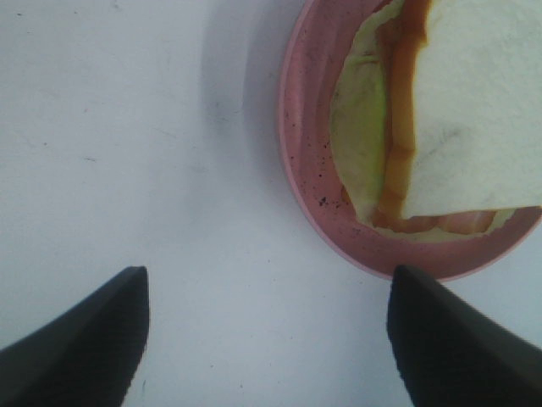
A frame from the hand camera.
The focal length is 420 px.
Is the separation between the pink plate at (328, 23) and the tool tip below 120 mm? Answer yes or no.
No
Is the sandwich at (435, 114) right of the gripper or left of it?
right
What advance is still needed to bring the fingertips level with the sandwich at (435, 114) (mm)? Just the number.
122
